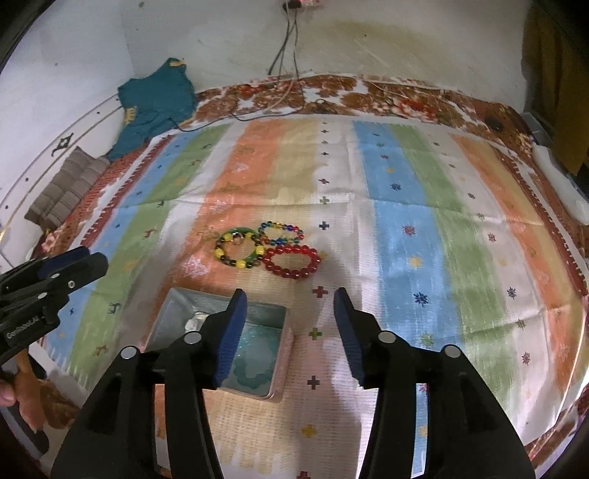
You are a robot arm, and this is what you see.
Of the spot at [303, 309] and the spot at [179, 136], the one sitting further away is the spot at [179, 136].
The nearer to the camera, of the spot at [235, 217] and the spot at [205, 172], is the spot at [235, 217].
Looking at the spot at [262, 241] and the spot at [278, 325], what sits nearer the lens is the spot at [278, 325].
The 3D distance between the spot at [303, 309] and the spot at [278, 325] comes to 42 mm.
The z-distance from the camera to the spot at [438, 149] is 500 mm.
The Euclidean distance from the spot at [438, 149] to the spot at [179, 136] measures 839 mm.
